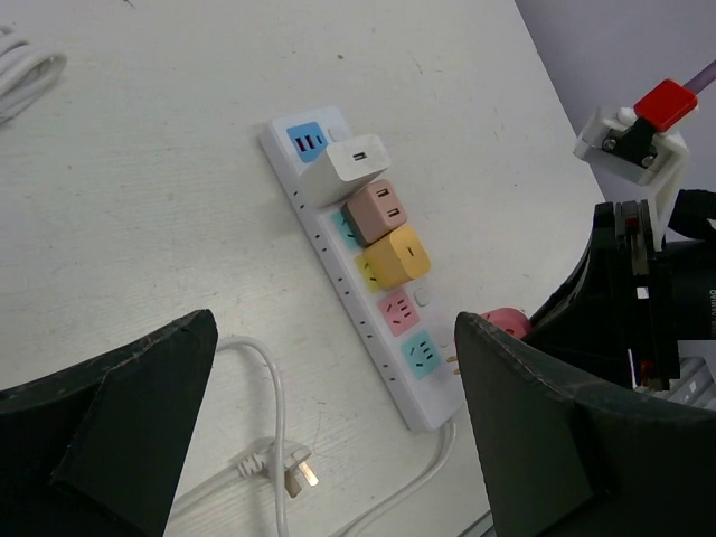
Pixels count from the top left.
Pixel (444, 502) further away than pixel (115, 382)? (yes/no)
yes

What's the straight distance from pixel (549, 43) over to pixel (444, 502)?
about 70.5 centimeters

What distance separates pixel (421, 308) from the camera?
about 39.4 centimeters

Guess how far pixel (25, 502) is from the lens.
about 6.7 centimeters

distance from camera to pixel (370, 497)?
about 35.5 centimeters

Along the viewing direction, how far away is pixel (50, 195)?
about 30.3 centimeters

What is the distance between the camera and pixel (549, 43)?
about 70.9 centimeters

